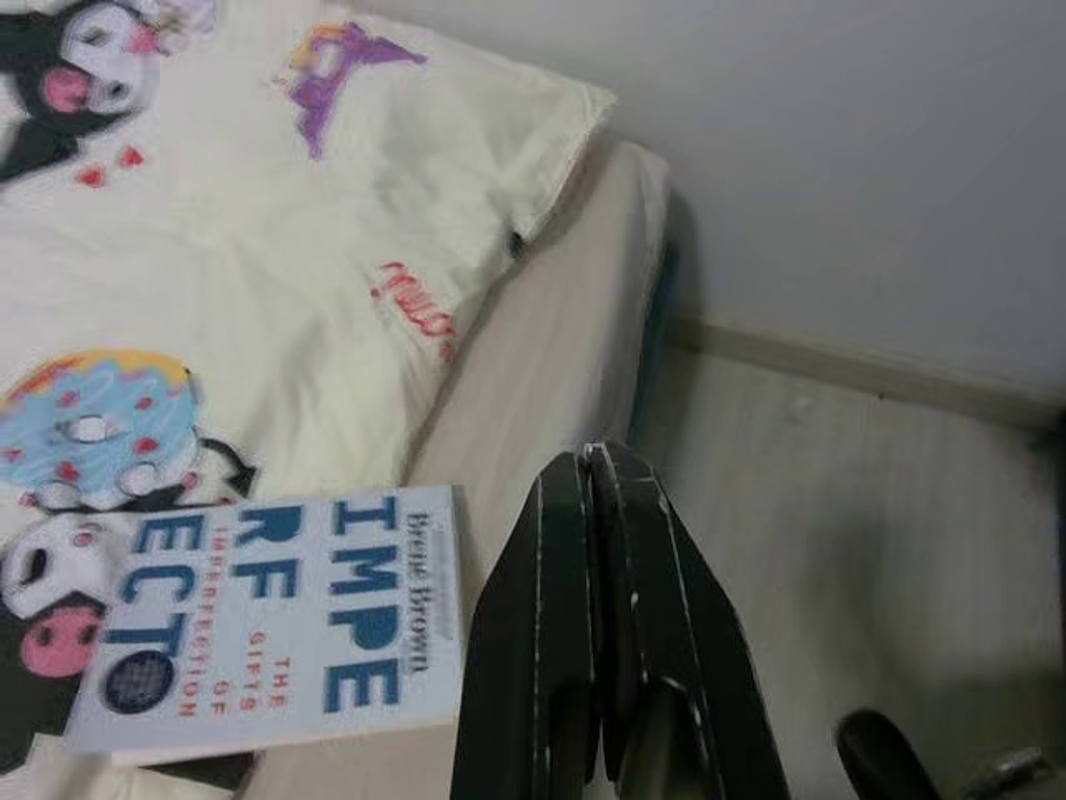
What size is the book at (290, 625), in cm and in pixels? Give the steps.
Real size ≈ 20.0 cm
Edges: (98, 643), (458, 610)
Size in pixels = √((458 − 98)² + (643 − 610)²) = 362 px
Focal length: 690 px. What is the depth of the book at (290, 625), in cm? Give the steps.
Distance = focal length × real size ÷ size in pixels = 690 × 20.0 ÷ 362 = 38.1 cm
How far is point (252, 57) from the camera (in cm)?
57.2
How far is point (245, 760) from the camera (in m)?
0.40
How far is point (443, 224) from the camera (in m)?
0.51
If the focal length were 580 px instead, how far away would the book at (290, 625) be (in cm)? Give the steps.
Distance = focal length × real size ÷ size in pixels = 580 × 20.0 ÷ 362 = 32.0 cm
